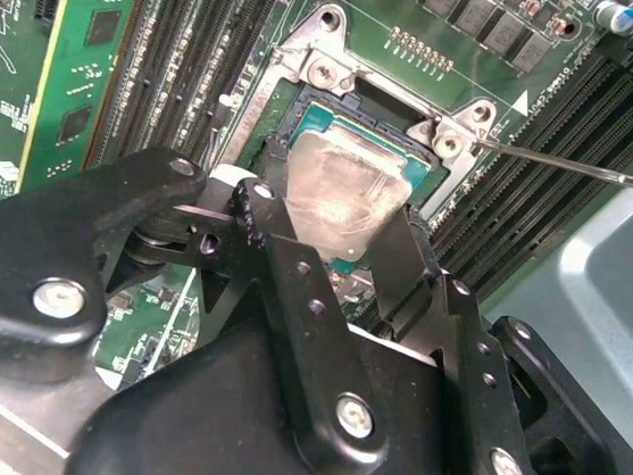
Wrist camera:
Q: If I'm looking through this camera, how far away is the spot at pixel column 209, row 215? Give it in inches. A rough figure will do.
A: 4 in
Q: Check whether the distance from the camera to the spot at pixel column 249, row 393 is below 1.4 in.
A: No
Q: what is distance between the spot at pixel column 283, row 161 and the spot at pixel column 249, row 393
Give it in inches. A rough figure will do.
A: 3 in
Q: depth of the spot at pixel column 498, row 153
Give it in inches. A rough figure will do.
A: 6 in
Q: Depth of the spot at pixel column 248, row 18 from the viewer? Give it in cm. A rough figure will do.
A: 12 cm
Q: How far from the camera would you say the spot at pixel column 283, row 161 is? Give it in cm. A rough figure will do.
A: 13 cm
